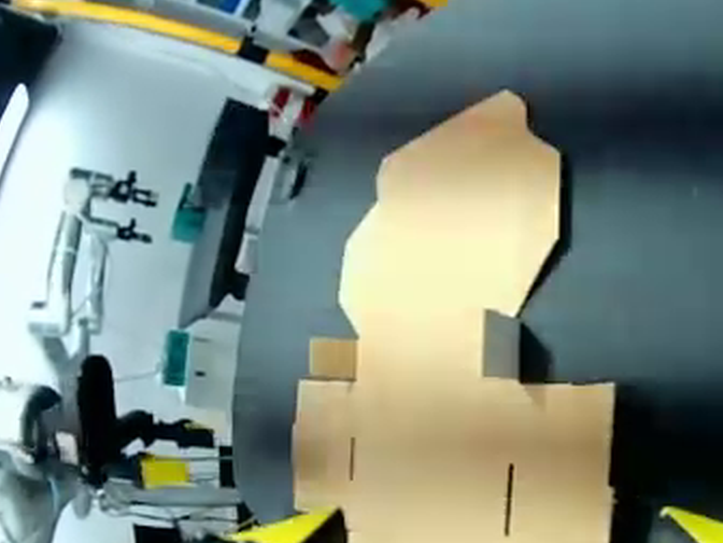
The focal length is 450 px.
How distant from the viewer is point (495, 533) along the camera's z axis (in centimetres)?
22.6

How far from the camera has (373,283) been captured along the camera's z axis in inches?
16.54

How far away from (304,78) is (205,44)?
276mm

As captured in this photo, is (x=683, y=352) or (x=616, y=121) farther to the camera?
(x=616, y=121)

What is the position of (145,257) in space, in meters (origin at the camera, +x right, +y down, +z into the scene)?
(-1.548, -0.152, 2.935)

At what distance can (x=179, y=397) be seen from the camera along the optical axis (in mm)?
2887

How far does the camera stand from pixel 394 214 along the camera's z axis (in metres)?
0.420

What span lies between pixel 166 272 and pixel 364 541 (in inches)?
118.11

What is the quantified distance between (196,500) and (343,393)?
65.52 inches

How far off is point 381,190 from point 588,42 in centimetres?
24.7

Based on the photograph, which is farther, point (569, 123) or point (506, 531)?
point (569, 123)

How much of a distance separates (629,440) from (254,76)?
371.8 centimetres

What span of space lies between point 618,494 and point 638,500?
11mm

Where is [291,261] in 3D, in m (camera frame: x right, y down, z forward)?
(-0.105, -0.016, 0.667)

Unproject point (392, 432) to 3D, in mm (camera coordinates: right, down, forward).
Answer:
(22, 126, 342)

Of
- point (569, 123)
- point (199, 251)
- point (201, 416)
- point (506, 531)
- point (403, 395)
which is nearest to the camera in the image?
point (506, 531)

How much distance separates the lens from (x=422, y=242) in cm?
36.7

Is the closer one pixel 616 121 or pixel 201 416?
pixel 616 121

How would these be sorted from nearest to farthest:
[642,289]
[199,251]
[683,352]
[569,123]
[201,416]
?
[683,352], [642,289], [569,123], [199,251], [201,416]

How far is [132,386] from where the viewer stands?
2747mm

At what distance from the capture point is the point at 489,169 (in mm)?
316

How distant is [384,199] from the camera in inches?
17.55

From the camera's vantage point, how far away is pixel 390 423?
34.7 centimetres
